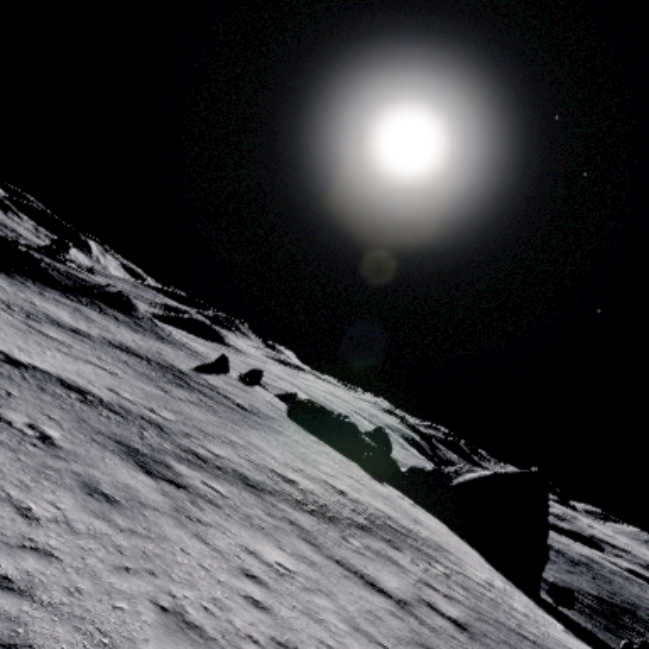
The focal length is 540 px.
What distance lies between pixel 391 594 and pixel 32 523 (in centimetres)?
847

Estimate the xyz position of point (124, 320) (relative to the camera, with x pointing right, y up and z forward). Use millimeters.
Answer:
(-15502, 399, 44231)

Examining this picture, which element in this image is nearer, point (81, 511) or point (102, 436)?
point (81, 511)

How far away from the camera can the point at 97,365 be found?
79.3 ft

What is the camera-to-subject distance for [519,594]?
23.1 m

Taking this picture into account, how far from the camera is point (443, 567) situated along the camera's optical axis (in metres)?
19.0

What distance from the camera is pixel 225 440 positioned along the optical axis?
2180 cm

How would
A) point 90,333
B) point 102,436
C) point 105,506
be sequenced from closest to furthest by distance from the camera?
point 105,506
point 102,436
point 90,333

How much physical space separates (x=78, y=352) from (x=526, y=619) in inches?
816

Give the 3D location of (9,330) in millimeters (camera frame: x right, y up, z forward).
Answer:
(-12176, -189, 22400)

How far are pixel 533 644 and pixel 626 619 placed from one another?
2017 inches

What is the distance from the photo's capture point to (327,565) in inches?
525

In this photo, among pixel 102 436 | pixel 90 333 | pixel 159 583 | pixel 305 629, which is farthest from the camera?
pixel 90 333

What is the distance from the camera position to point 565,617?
24.5 m

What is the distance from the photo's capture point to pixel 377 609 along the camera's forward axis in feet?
39.7

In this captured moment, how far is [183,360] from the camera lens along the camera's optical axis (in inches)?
1521

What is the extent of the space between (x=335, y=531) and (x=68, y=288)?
117 ft

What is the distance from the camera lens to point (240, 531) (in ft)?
42.0

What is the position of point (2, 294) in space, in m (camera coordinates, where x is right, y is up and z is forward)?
(-17.02, 1.64, 30.59)

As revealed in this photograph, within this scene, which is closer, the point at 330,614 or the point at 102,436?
the point at 330,614

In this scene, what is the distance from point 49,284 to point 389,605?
1507 inches

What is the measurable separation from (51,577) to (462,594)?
12.9 meters

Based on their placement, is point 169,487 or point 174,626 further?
point 169,487
